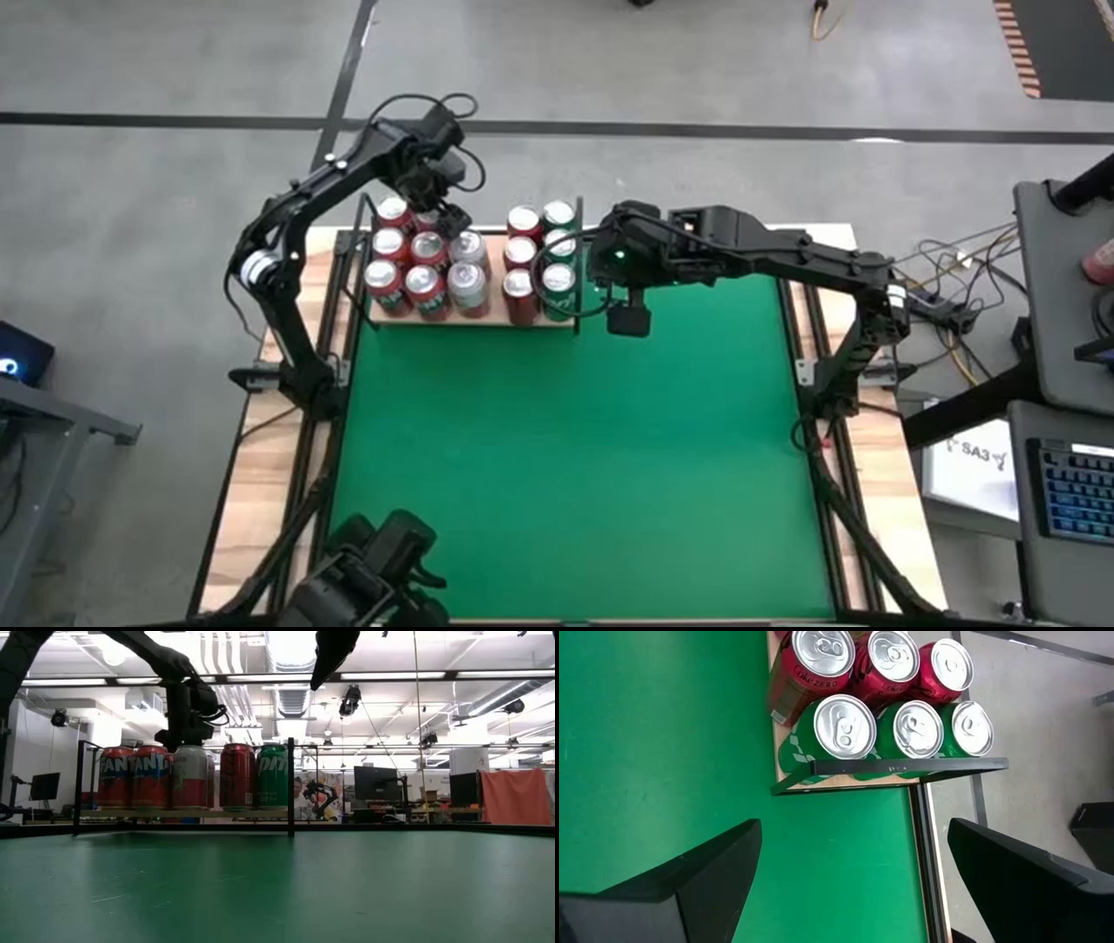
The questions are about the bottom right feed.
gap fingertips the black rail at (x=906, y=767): 13.1 cm
